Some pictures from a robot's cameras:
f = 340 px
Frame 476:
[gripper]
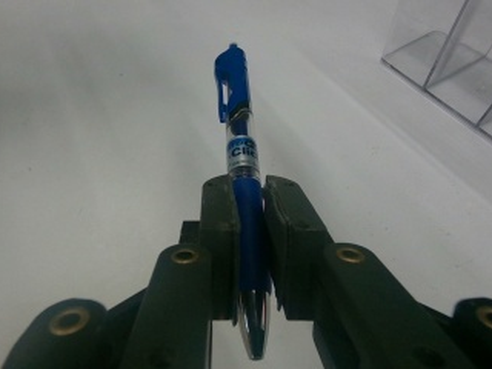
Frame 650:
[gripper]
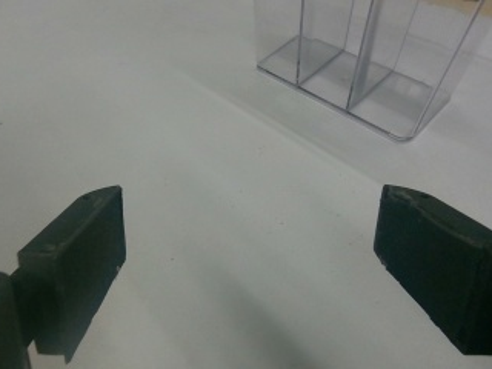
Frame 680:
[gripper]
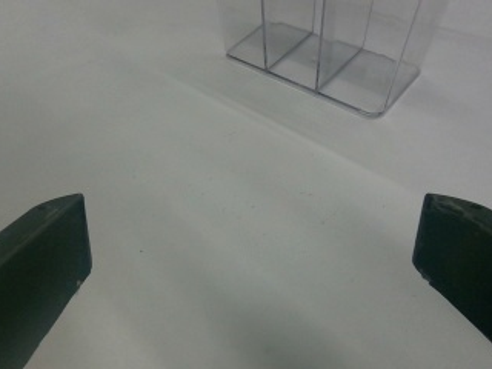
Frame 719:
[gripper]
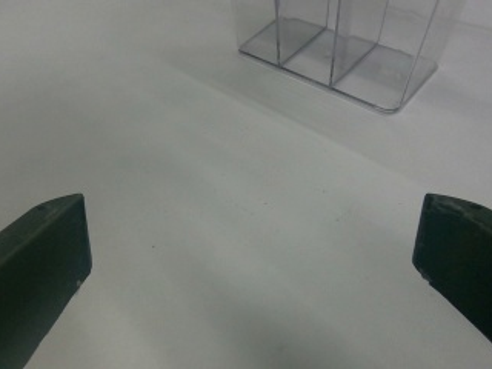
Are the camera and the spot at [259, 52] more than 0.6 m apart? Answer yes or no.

no

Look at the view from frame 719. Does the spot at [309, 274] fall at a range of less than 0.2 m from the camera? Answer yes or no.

yes

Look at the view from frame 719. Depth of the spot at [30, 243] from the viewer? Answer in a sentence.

The distance from the camera to the spot at [30, 243] comes out to 0.062 m.

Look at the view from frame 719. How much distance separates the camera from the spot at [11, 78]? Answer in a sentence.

The range from the camera to the spot at [11, 78] is 0.275 m.

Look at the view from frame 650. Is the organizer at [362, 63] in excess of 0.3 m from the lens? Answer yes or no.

no

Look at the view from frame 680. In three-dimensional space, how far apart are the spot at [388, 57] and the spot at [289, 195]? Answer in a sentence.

The direct distance between the spot at [388, 57] and the spot at [289, 195] works out to 0.129 m.

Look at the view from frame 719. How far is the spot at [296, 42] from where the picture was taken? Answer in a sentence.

The z-distance from the camera to the spot at [296, 42] is 0.236 m.

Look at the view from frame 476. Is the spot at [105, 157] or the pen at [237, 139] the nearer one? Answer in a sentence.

Between the spot at [105, 157] and the pen at [237, 139], the one closer to the camera is the pen at [237, 139].

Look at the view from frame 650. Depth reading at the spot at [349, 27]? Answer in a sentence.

The camera sees the spot at [349, 27] at a depth of 0.188 m.

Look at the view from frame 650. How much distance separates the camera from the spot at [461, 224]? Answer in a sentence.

The spot at [461, 224] is at a depth of 0.077 m.

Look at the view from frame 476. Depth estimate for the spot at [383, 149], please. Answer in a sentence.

The z-distance from the camera to the spot at [383, 149] is 0.215 m.

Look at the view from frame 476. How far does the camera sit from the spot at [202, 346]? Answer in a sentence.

The z-distance from the camera to the spot at [202, 346] is 0.047 m.

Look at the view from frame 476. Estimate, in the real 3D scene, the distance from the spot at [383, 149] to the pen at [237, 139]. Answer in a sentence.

The segment joining the spot at [383, 149] and the pen at [237, 139] has a length of 0.139 m.

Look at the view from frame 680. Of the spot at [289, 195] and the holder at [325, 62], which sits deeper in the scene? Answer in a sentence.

Looking at the spot at [289, 195] and the holder at [325, 62], the one further back is the holder at [325, 62].

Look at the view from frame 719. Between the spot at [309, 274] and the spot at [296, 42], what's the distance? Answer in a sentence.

The estimated distance from the spot at [296, 42] to the spot at [309, 274] is 0.163 m.

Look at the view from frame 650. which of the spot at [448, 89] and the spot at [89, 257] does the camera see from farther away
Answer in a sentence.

In terms of distance to the camera, between the spot at [448, 89] and the spot at [89, 257] the larger belongs to the spot at [448, 89].

